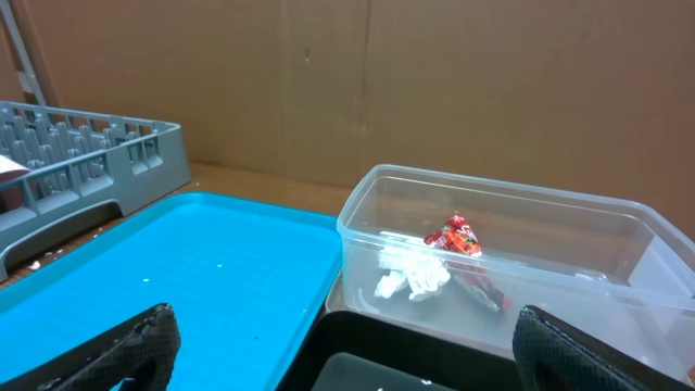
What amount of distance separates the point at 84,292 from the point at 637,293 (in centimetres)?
49.7

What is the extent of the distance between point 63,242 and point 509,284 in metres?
0.521

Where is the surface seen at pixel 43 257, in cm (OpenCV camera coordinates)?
(-36.2, 7.7, 42.0)

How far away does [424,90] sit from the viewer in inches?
21.70

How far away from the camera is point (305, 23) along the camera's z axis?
565 mm

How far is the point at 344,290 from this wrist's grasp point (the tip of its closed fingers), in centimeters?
26.2

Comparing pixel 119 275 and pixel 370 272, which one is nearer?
pixel 370 272

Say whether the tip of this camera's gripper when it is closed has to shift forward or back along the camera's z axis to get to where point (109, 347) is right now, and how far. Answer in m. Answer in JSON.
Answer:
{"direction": "back", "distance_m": 0.025}

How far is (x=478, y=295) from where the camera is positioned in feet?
0.977

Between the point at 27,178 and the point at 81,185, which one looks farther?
the point at 81,185

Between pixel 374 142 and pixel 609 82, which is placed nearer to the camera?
pixel 609 82

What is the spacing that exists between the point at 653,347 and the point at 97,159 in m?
0.631

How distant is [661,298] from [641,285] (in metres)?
0.140

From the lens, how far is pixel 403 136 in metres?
0.592

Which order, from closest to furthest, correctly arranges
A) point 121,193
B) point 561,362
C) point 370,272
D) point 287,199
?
point 561,362 < point 370,272 < point 121,193 < point 287,199

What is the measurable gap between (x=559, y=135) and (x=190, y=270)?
21.16 inches

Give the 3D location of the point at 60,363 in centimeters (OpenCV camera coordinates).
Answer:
(-5.1, 3.0, 6.3)

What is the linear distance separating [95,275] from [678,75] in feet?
2.449

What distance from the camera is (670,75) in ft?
1.473

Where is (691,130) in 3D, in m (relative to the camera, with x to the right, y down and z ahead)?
(0.461, -0.084, 0.465)

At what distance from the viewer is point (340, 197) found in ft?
2.034

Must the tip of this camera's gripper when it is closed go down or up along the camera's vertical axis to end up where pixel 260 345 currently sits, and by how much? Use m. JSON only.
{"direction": "down", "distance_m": 0.101}

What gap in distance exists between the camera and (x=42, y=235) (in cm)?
41.9

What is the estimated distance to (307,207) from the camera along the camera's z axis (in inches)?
22.59

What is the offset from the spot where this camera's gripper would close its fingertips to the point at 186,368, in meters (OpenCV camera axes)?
(-0.131, 0.110, 0.195)

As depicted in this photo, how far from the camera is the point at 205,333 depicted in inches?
12.75

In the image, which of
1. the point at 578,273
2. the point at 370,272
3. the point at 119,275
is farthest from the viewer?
the point at 578,273
